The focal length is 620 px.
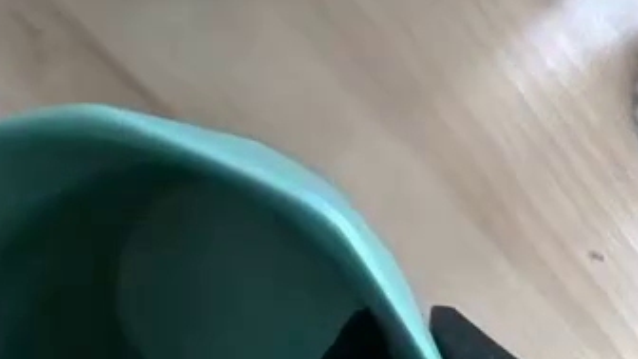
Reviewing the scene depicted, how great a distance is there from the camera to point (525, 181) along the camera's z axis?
0.197 metres

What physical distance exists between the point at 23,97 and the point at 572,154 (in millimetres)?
178

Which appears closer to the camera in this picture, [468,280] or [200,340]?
[200,340]

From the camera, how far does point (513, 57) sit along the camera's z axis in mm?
197

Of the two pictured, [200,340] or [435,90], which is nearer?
[200,340]

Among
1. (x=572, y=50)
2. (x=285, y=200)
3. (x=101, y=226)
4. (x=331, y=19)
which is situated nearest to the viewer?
(x=285, y=200)

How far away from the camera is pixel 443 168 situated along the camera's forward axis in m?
0.189

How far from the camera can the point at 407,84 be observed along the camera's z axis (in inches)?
7.36

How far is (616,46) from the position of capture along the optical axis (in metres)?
0.209

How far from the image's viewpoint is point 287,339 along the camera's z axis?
0.492ft

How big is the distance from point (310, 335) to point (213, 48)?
3.20 inches

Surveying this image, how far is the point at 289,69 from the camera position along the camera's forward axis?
177 millimetres

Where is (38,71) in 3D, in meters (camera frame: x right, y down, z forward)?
(-0.088, -0.034, 0.201)

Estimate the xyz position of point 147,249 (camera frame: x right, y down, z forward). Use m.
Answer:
(-0.041, 0.017, 0.149)

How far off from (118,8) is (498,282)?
136 millimetres

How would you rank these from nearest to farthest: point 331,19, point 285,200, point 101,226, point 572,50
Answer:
point 285,200 < point 101,226 < point 331,19 < point 572,50

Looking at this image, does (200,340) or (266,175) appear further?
(200,340)

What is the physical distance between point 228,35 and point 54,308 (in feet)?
0.281

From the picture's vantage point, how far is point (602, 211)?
20.5cm

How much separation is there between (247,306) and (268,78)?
64 millimetres

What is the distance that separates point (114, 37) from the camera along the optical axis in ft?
0.541

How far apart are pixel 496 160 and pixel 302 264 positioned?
0.081 m

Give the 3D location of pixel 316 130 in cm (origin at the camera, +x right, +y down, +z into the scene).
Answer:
(-0.1, -1.4, 17.9)
